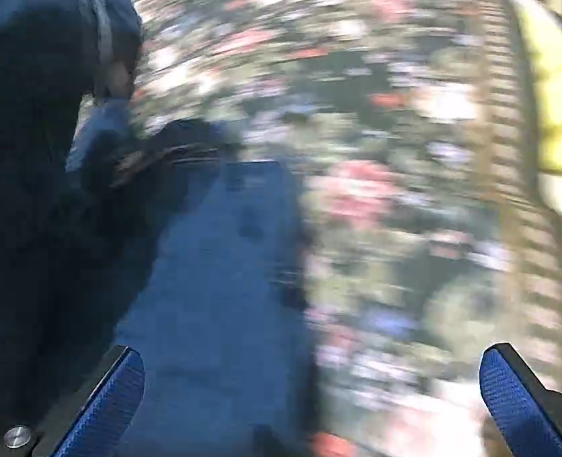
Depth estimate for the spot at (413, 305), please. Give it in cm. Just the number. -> 22.6
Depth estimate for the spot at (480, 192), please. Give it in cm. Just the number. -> 24.2
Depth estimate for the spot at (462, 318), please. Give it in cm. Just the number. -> 20.8
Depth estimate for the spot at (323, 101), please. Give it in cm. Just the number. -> 31.4
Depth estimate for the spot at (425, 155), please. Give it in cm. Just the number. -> 28.4
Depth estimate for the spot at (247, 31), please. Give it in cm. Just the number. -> 40.0
